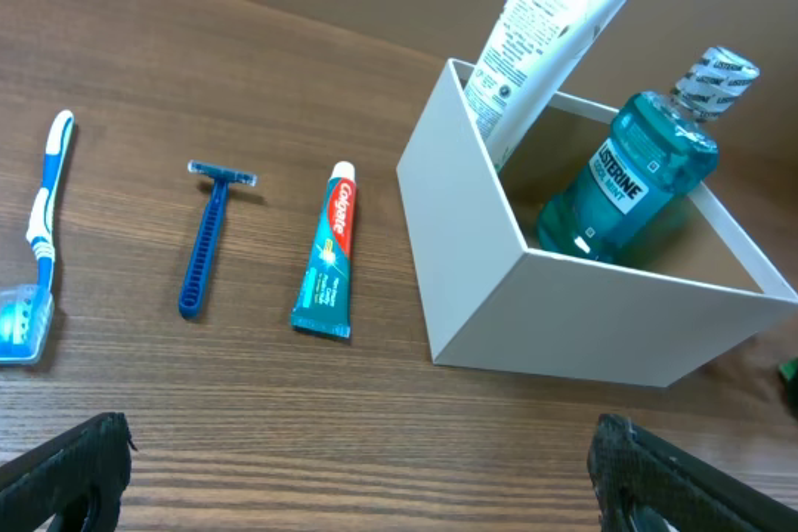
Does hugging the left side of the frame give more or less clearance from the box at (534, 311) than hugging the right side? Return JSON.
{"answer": "more"}
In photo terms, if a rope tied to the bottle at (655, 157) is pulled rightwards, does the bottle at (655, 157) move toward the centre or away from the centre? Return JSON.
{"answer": "away from the centre"}
